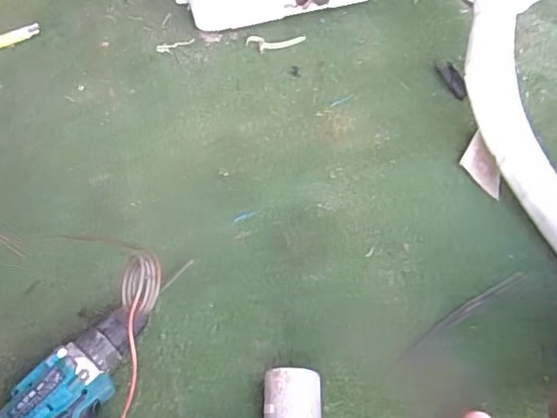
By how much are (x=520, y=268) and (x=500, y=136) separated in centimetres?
14.8

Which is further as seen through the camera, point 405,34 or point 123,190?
point 405,34

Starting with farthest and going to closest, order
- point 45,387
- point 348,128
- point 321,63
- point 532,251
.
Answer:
point 321,63
point 348,128
point 532,251
point 45,387

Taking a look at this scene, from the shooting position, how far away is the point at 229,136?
699 millimetres

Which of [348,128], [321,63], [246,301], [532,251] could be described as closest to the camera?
[246,301]

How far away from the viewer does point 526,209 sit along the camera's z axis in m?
0.640

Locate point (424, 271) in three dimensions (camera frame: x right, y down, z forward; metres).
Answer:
(0.151, 0.064, 0.607)

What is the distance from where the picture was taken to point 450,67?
30.65 inches

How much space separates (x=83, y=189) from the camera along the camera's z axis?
0.645 metres

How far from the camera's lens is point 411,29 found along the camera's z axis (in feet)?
2.793

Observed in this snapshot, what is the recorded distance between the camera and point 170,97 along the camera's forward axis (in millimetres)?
731

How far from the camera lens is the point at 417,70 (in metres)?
0.797

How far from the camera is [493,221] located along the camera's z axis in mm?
653

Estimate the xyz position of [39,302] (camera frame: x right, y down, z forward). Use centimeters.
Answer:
(-25.7, 10.1, 58.2)

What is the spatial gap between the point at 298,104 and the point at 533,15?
0.413m

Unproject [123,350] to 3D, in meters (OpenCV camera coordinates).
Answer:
(-0.149, 0.135, 0.528)

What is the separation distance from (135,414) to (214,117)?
37.4cm

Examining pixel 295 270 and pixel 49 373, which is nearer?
pixel 49 373

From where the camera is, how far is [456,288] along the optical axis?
59.8cm

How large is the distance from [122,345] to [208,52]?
18.32 inches

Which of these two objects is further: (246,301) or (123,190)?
(123,190)

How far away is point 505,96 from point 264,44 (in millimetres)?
347

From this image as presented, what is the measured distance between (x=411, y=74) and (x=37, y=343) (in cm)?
59.2
